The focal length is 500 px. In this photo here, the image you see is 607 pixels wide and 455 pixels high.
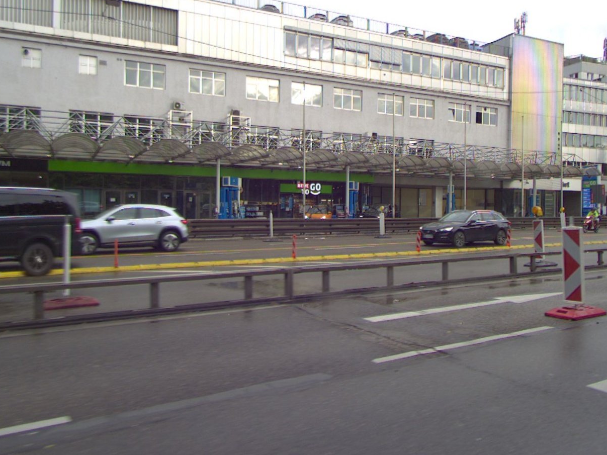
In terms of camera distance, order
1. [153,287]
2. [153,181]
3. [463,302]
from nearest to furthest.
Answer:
[153,287] < [463,302] < [153,181]

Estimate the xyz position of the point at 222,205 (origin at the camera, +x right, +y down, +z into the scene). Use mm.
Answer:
(-5336, -1361, 32282)

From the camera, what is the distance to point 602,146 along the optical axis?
65862 millimetres

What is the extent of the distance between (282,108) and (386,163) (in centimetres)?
1014

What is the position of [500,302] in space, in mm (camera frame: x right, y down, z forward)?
(3079, 1119, 7865)

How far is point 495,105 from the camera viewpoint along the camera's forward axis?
51816 millimetres

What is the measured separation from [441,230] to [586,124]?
55.5m

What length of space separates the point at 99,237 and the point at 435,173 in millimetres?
40251

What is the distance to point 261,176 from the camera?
4051 cm

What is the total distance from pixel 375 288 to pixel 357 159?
25.3 meters

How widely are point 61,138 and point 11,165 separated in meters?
7.29

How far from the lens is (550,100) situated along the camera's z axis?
180 ft

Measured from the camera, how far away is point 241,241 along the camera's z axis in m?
20.6

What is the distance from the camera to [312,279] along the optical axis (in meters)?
10.4

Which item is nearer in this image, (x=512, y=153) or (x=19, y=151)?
(x=19, y=151)

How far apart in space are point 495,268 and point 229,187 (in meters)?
23.0

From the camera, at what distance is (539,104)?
5410 centimetres

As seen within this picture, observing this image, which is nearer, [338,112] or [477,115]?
[338,112]

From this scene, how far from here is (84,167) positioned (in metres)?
34.3

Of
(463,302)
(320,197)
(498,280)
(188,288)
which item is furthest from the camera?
(320,197)

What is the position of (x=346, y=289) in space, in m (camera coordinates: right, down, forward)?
(0.77, 1.06, 8.92)

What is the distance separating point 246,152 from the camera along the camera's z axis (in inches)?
1301

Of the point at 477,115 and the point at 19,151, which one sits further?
the point at 477,115
